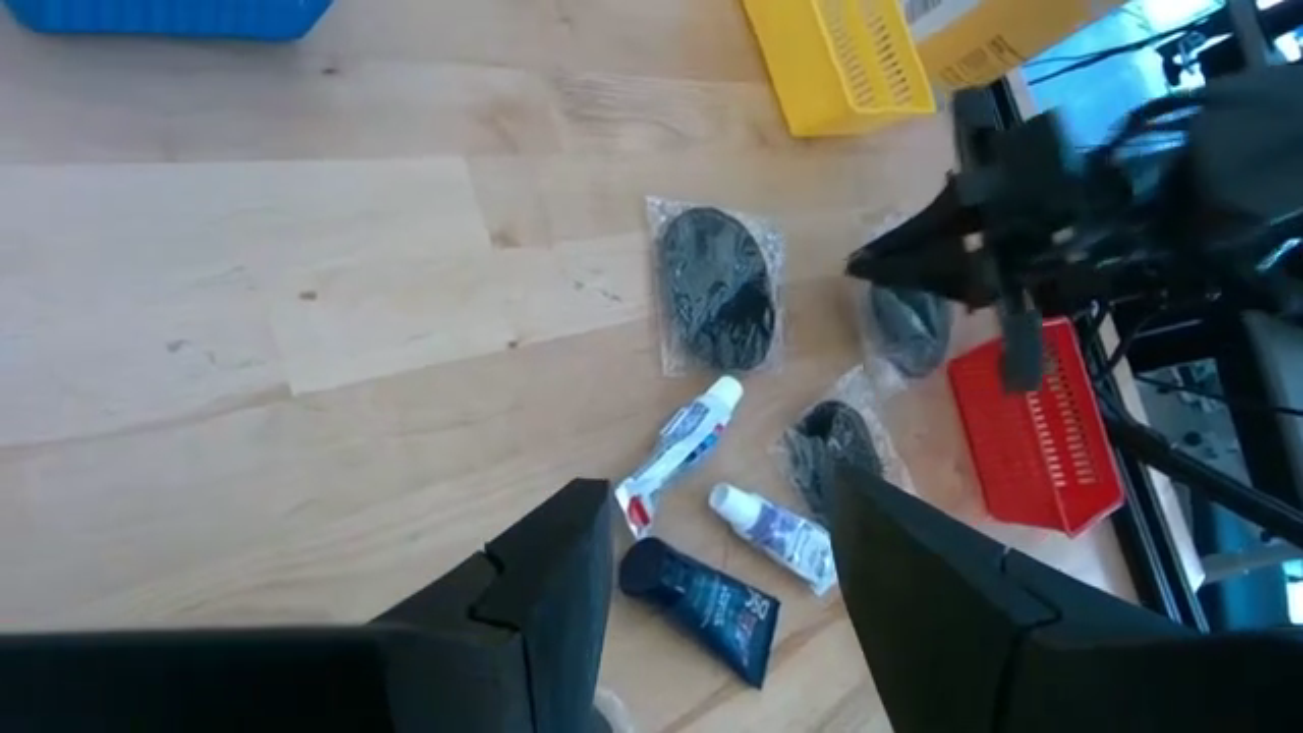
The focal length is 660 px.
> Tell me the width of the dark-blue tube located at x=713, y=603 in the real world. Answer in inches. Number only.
1.3
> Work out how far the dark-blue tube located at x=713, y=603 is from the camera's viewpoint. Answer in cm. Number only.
30.4
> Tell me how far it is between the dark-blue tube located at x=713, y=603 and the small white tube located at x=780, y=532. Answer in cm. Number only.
5.9
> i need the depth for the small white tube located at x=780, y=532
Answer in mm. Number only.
342
